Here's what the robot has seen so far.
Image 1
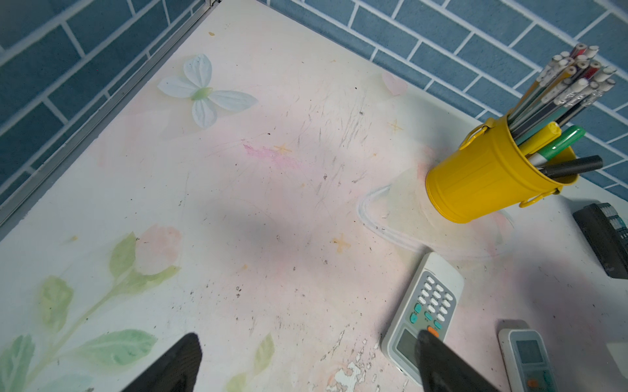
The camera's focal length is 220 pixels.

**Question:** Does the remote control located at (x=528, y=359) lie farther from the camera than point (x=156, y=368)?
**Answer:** Yes.

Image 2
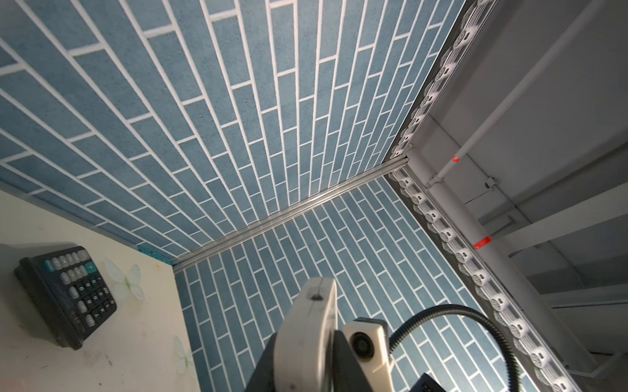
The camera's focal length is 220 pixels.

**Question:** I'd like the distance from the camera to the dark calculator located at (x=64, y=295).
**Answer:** 29.4 centimeters.

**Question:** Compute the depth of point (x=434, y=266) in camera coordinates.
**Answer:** 74.9 centimeters.

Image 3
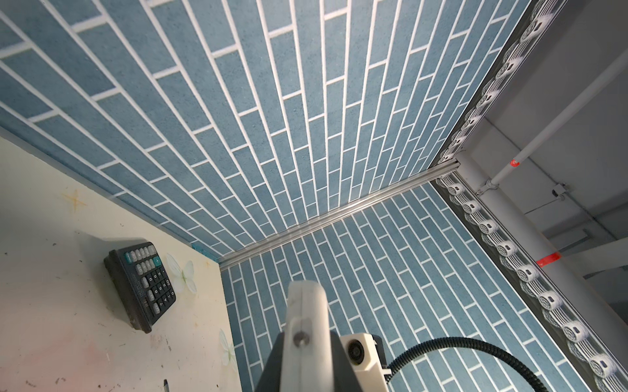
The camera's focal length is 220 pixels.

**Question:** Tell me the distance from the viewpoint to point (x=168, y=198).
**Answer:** 47.6 centimeters.

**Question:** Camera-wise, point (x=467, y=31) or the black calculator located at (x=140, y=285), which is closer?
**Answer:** The black calculator located at (x=140, y=285).

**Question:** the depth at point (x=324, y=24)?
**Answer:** 31.8 centimeters.

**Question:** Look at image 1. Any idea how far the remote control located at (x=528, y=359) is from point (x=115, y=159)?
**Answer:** 52.7 centimeters.

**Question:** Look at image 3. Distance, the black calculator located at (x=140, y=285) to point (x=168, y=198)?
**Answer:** 19.2 centimeters.

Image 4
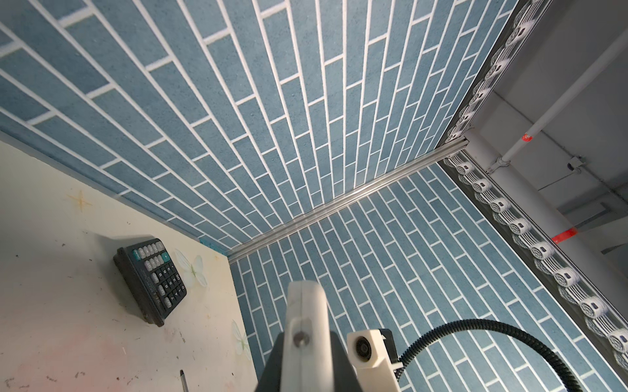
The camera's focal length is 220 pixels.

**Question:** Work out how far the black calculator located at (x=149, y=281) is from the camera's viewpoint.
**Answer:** 34.6 centimeters.

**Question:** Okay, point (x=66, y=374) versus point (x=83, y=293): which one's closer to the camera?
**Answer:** Point (x=66, y=374).

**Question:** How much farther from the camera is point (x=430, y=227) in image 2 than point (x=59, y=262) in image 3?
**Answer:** 53.8 centimeters.

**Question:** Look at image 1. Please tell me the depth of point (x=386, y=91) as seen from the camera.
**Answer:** 39.2 centimeters.

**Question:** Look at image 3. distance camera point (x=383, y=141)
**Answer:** 59.4 centimeters.

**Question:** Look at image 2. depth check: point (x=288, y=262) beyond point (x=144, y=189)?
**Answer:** Yes.

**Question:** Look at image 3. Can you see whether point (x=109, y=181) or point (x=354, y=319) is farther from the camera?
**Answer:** Point (x=354, y=319).

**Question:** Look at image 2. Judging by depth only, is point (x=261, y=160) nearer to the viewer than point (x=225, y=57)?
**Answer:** No.

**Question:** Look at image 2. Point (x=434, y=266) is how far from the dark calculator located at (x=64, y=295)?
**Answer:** 89.0 centimeters.

